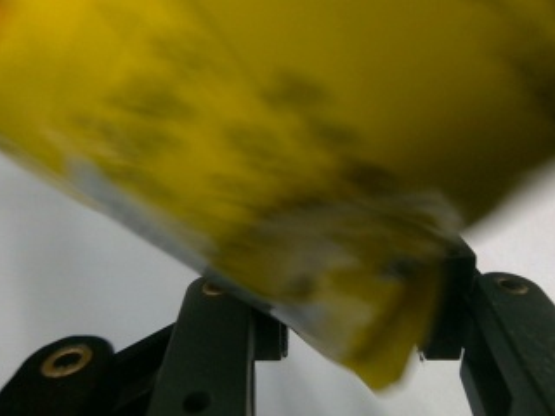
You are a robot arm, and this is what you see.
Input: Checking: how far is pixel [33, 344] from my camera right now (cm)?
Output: Approx. 15 cm.
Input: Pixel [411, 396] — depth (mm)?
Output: Approx. 127 mm.
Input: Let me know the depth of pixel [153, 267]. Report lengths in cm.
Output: Approx. 17 cm.
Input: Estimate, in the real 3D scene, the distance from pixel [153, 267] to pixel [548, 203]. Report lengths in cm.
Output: Approx. 20 cm.
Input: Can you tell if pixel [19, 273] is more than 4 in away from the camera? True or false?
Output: True.
